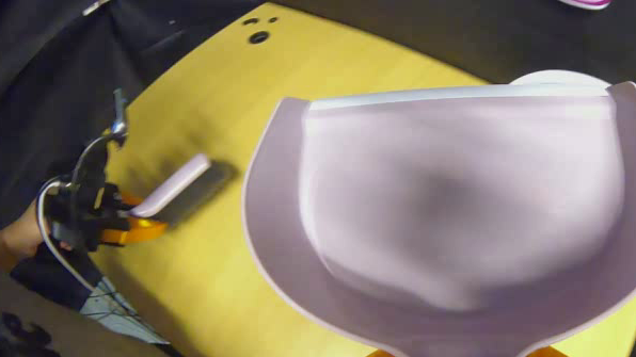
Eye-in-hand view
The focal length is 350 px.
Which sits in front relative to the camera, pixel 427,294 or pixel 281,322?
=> pixel 427,294
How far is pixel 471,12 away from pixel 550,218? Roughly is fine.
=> approx. 42 cm
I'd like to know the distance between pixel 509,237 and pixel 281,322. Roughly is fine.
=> approx. 39 cm
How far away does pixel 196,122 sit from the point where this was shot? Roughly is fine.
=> approx. 68 cm
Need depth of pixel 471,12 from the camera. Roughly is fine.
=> approx. 41 cm
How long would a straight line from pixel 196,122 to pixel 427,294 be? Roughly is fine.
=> approx. 64 cm
